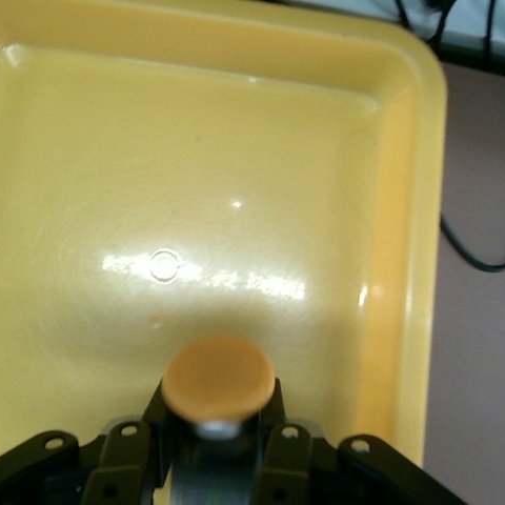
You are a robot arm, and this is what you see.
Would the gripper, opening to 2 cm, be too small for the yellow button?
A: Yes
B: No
A
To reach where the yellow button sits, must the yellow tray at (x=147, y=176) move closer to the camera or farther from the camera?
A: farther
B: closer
B
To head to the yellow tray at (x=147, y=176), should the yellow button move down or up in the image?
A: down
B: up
B
